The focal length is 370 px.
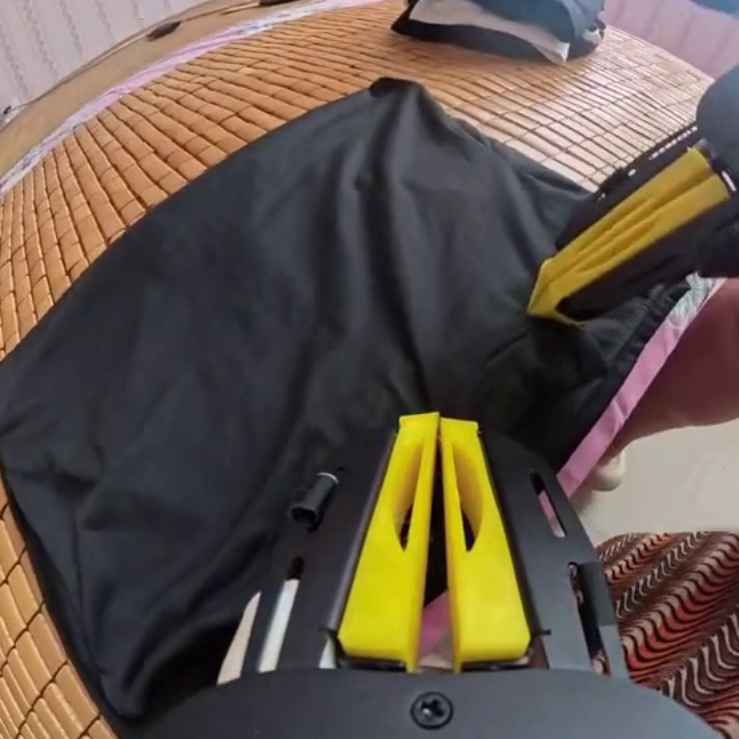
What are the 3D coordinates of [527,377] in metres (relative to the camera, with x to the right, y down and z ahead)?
(0.098, 0.004, 0.218)

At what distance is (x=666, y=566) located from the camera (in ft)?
1.194

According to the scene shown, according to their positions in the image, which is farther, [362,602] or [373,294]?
[373,294]

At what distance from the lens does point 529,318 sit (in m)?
0.233

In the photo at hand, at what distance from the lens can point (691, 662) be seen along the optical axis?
0.183 metres

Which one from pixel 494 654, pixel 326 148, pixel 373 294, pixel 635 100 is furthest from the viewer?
pixel 635 100

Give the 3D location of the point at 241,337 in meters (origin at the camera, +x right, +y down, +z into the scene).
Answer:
(-0.085, -0.022, 0.245)

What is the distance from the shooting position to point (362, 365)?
0.754 feet

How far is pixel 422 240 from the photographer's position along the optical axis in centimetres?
26.7

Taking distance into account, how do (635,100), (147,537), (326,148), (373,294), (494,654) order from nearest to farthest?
(494,654), (147,537), (373,294), (326,148), (635,100)

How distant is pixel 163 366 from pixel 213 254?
93 mm

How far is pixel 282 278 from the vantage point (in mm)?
261

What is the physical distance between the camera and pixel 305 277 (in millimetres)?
260

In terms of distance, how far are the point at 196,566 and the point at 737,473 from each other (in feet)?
4.616

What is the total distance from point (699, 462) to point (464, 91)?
3.839 feet

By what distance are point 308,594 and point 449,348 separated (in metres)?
0.185

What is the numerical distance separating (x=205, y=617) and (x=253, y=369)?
0.493 ft

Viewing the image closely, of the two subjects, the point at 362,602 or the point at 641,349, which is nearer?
the point at 362,602

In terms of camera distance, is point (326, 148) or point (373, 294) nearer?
point (373, 294)

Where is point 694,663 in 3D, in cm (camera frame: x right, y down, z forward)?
(28.3, 26.4, 17.8)

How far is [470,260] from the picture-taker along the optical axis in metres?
0.257

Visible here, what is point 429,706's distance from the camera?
42 mm

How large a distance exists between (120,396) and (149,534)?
96 mm
